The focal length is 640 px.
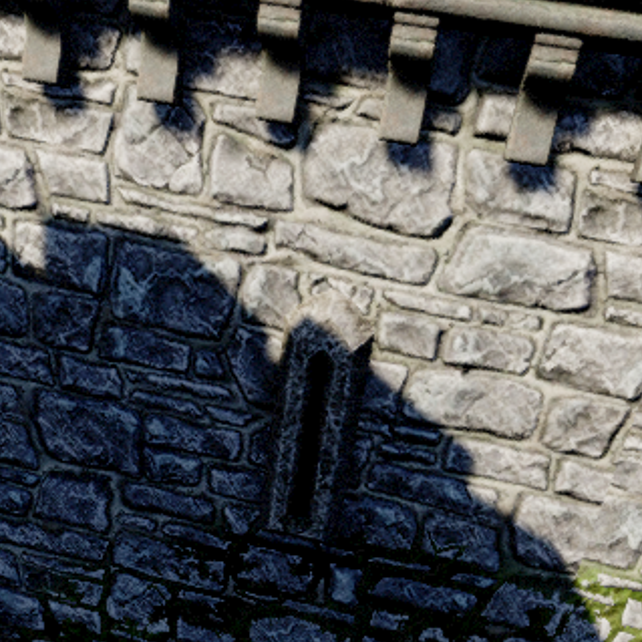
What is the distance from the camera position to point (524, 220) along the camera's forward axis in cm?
544

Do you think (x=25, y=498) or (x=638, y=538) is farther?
(x=25, y=498)

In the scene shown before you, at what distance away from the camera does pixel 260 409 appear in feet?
20.5

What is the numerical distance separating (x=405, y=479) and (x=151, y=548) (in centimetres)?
296

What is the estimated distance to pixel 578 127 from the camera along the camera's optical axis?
5224 mm

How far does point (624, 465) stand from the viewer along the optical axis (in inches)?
225

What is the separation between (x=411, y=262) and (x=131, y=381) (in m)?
2.98

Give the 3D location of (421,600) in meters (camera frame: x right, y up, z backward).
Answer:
(1.07, -2.97, -6.42)

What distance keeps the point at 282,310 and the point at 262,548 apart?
260 cm

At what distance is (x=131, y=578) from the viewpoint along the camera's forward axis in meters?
7.02

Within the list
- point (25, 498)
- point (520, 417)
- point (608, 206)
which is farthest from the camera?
point (25, 498)

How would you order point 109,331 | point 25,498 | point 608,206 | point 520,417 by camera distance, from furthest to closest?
point 25,498 > point 109,331 > point 520,417 > point 608,206

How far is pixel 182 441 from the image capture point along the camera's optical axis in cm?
649

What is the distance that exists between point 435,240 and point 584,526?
307 centimetres

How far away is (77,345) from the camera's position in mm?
6452

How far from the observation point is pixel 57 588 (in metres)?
7.25

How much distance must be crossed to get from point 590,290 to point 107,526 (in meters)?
5.46

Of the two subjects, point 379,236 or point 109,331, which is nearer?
point 379,236

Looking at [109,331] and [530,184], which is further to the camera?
[109,331]

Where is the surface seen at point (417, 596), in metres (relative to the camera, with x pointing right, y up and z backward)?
(1.02, -2.92, -6.41)

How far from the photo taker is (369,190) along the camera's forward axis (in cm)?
561

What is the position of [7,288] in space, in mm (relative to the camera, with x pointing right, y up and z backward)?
(-3053, 267, -6450)

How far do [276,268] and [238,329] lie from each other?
27.1 inches
